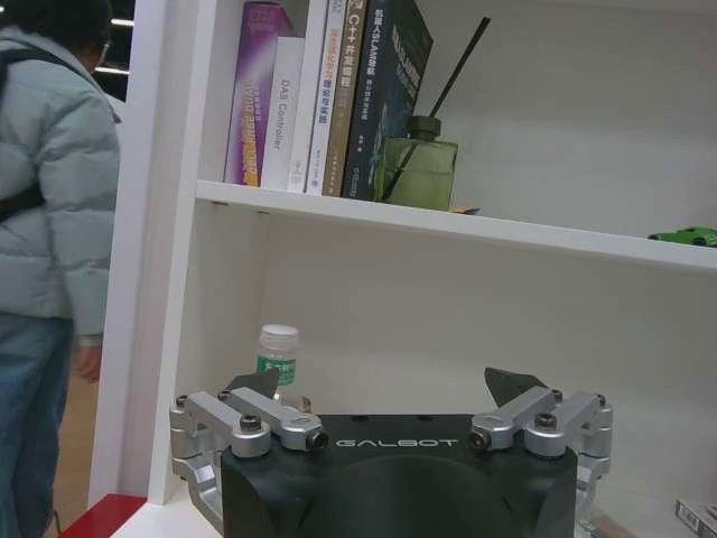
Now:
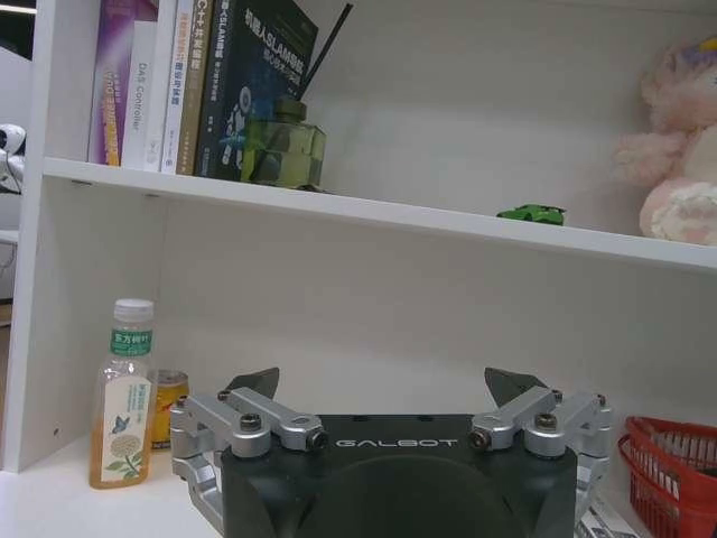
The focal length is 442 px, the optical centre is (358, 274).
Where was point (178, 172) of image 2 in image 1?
[325, 193]
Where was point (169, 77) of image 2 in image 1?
[317, 95]
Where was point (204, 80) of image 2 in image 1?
[354, 98]
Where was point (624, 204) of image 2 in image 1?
out of view
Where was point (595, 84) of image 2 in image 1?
out of view
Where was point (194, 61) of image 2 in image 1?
[344, 78]
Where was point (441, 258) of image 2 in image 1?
[557, 275]
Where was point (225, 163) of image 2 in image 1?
[369, 183]
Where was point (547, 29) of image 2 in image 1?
[673, 41]
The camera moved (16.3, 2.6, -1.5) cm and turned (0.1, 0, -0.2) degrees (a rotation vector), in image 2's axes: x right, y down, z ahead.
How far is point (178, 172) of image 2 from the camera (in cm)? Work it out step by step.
Same point in image 1: (325, 193)
Lens distortion: small
Corrected for the turn = (325, 193) rotated by (-0.1, 0, 0.2) degrees = (325, 194)
Shift in x = 325 − 178 = 147 px
Pixels from centre = 325 − 358 = -33 px
Depth = (focal length × move right − pixels from centre × move ahead) / shift = (442 × 16.3 − (-33) × (-1.5)) / 147 = (7204.6 − 49.5) / 147 = 7155.1 / 147 = 48.7 cm
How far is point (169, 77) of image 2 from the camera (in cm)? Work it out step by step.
Same point in image 1: (317, 95)
Lens distortion: small
Corrected for the turn = (317, 95) rotated by (-0.1, 0, 0.2) degrees = (318, 96)
Shift in x = 318 − 169 = 149 px
Pixels from centre = 318 − 358 = -40 px
Depth = (focal length × move right − pixels from centre × move ahead) / shift = (442 × 16.3 − (-40) × (-1.5)) / 149 = (7204.6 − 60) / 149 = 7144.6 / 149 = 48.0 cm
